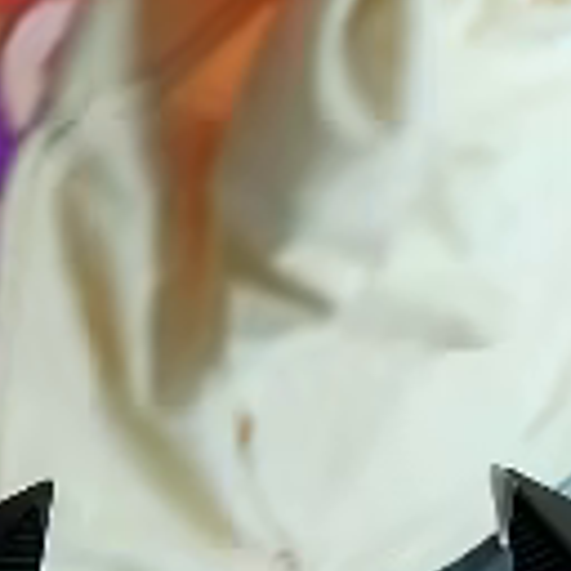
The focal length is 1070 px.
sensor-to-spot at pixel (x=15, y=136) distance - 25.5 centimeters.
farther-by the spot at pixel (x=314, y=470) vs the spot at pixel (x=140, y=310) - 10.2 centimeters.
the spot at pixel (x=24, y=372) depth from viewpoint - 28.6 centimeters.
camera range to the spot at pixel (x=247, y=28) - 30.2 centimeters.
